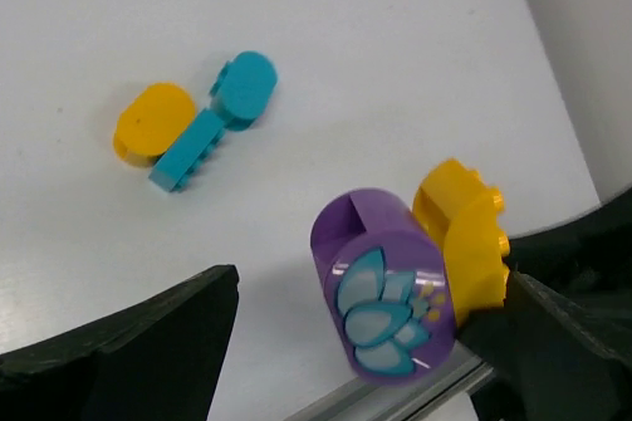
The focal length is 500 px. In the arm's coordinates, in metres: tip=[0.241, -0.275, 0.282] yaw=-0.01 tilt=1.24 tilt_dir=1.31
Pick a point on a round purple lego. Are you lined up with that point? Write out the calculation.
Round purple lego: pixel (382, 303)
Spot straight below the gripper: (368, 280)
Error right in the image ≈ 0.005 m
Error up in the image ≈ -0.006 m
Image right, in the arm's axes = (cos(yaw), sin(yaw)) = (cos(-0.01), sin(-0.01)) = (1.000, -0.010)
Image up, in the arm's axes = (-sin(yaw), cos(yaw)) = (0.010, 1.000)
Move = error right × image right + error up × image up = 0.005 × (1.000, -0.010) + (-0.006) × (0.010, 1.000) = (0.005, -0.006) m
Target = tip + move = (0.241, -0.275) + (0.005, -0.006) = (0.246, -0.281) m
Distance to move = √(0.005² + (-0.006)²) = 0.008 m
Lined up (within 0.02 m)? 0.008 < 0.02, so yes
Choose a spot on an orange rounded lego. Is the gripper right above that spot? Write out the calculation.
Orange rounded lego: pixel (153, 121)
Spot straight below the gripper: (368, 280)
Error right in the image ≈ -0.035 m
Error up in the image ≈ 0.144 m
Image right, in the arm's axes = (cos(yaw), sin(yaw)) = (cos(-0.01), sin(-0.01)) = (1.000, -0.010)
Image up, in the arm's axes = (-sin(yaw), cos(yaw)) = (0.010, 1.000)
Move = error right × image right + error up × image up = -0.035 × (1.000, -0.010) + 0.144 × (0.010, 1.000) = (-0.034, 0.144) m
Target = tip + move = (0.241, -0.275) + (-0.034, 0.144) = (0.207, -0.131) m
Distance to move = √((-0.034)² + 0.144²) = 0.148 m
Lined up (within 0.02 m)? 0.148 ≥ 0.02, so no
